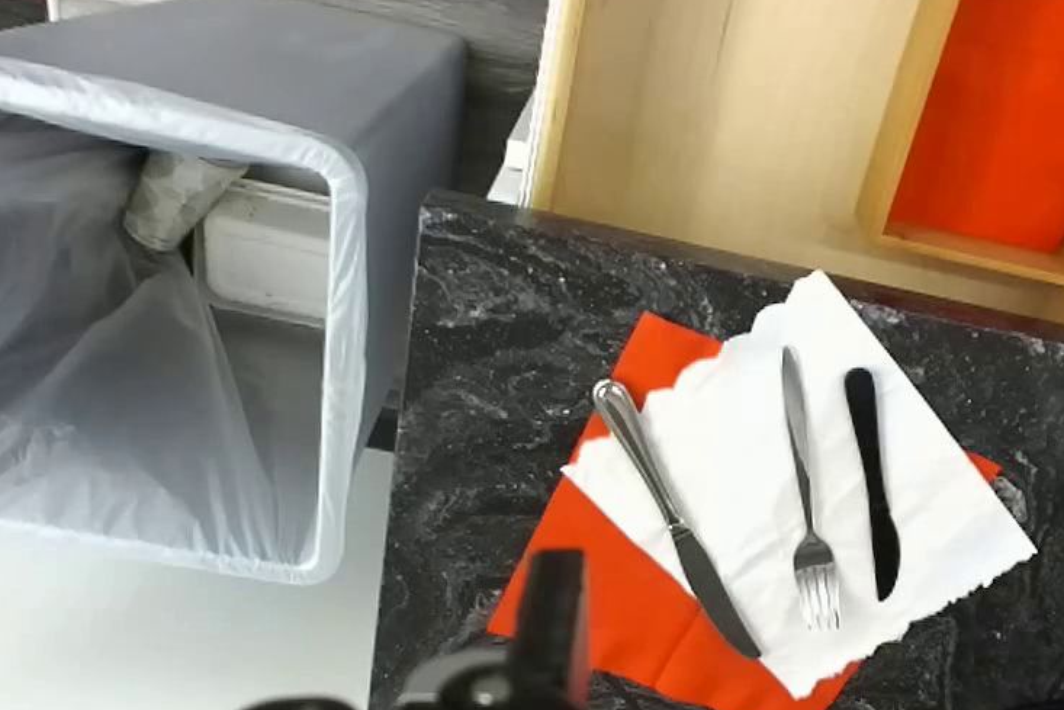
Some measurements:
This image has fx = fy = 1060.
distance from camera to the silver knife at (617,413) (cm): 62.8
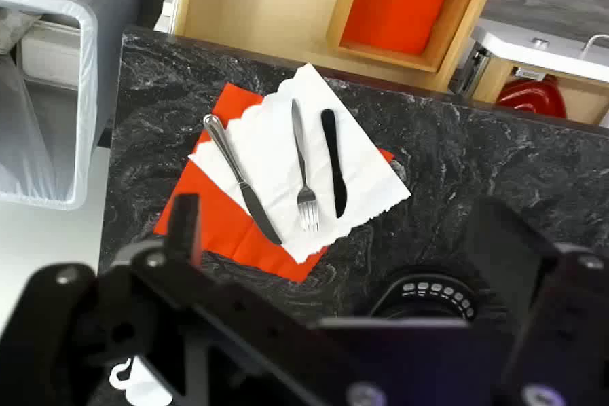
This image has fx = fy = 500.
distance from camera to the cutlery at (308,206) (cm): 69.4
